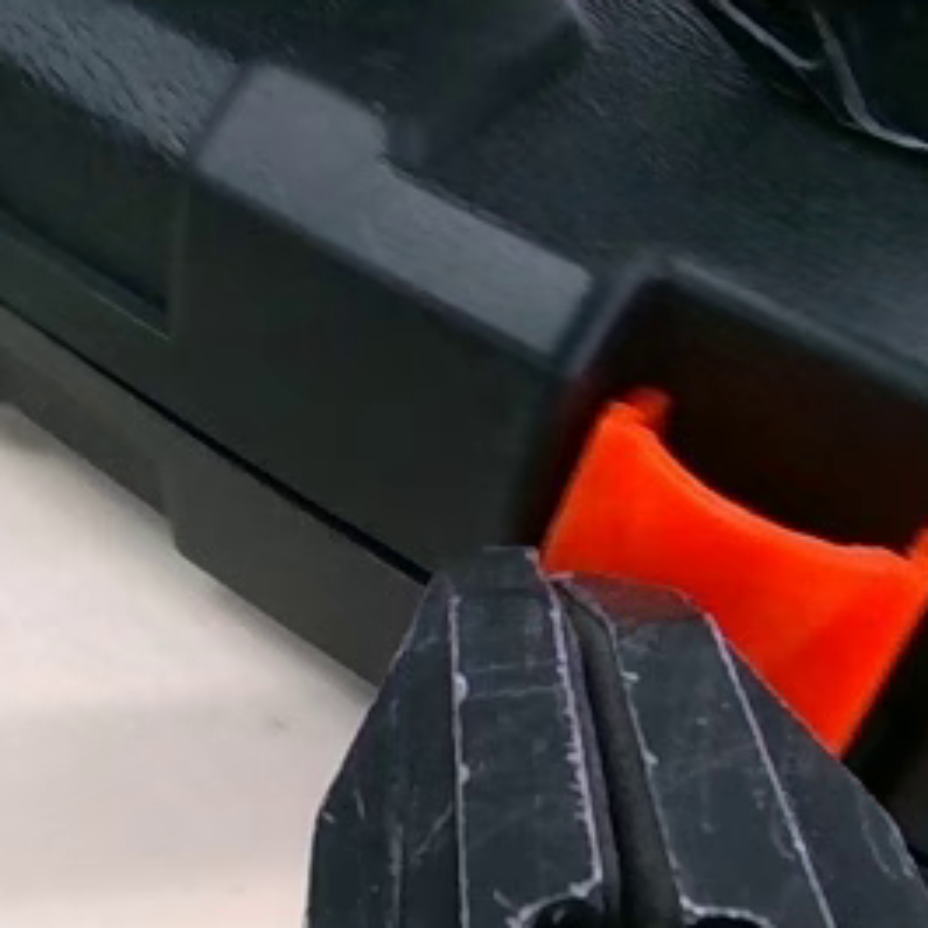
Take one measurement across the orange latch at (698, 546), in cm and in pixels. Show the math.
True size ≈ 2.8 cm
Edge pixels: (571, 483), (900, 648)
Size in pixels = √((900 - 571)² + (648 - 483)²) = 368 px
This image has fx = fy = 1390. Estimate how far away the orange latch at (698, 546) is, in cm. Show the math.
Distance from the camera = focal length × true size / size in pixels = 1390 × 2.8 / 368 = 10.6 cm
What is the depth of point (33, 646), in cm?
15.1
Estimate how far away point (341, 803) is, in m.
0.072
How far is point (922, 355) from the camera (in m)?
0.105
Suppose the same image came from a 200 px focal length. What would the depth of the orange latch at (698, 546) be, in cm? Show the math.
Distance from the camera = focal length × true size / size in pixels = 200 × 2.8 / 368 = 1.5 cm
